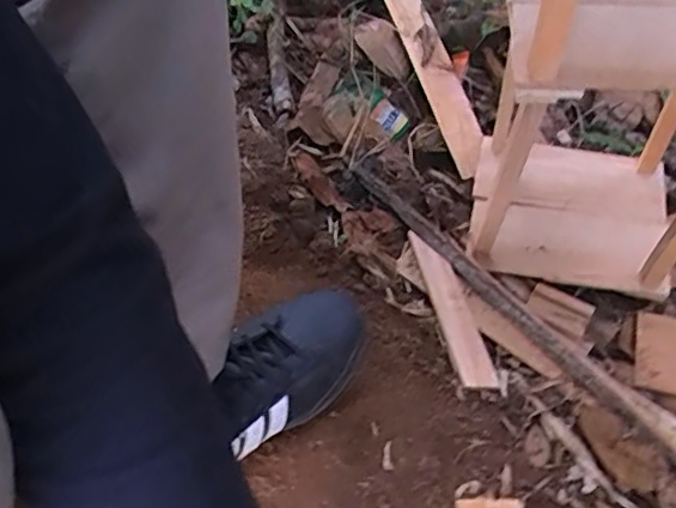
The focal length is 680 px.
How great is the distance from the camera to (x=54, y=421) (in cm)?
21.2

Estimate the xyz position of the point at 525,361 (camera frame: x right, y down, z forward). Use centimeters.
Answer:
(20.9, 11.9, 75.3)

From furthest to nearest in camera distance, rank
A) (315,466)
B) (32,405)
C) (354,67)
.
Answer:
(354,67), (315,466), (32,405)

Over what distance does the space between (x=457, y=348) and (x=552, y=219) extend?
234 millimetres

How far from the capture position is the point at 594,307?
2.603 ft

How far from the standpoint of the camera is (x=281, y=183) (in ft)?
2.62

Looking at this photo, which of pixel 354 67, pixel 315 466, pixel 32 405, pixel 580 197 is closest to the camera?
pixel 32 405

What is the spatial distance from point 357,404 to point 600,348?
0.33m

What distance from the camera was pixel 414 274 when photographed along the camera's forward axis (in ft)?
2.69

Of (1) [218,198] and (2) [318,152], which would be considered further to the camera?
(2) [318,152]

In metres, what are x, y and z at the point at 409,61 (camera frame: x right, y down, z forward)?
(0.106, -0.283, 1.001)

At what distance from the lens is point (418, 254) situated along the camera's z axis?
84.1 centimetres

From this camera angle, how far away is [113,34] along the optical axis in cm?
34.4

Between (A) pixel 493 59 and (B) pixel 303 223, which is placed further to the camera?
(A) pixel 493 59

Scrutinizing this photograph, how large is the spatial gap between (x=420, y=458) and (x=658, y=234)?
44.6 centimetres

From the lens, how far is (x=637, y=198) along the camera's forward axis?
33.82 inches

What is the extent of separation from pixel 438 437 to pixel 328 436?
12.1 centimetres

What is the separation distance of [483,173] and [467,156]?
0.151ft

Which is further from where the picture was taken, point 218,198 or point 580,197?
point 580,197

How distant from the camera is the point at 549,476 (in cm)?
64.3

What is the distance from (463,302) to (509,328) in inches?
2.33

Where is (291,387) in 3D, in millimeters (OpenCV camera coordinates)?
(-36, 103, 523)

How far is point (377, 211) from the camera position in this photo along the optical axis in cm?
87.4
